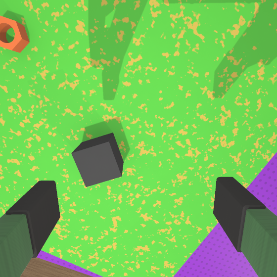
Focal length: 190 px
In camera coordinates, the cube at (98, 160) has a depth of eighteen centimetres.
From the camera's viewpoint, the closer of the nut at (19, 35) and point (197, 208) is the nut at (19, 35).
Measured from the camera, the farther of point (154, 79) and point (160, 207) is point (160, 207).
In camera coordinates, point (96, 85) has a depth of twenty centimetres.
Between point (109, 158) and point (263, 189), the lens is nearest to point (109, 158).
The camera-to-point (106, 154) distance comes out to eighteen centimetres.
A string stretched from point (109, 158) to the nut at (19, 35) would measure fourteen centimetres.
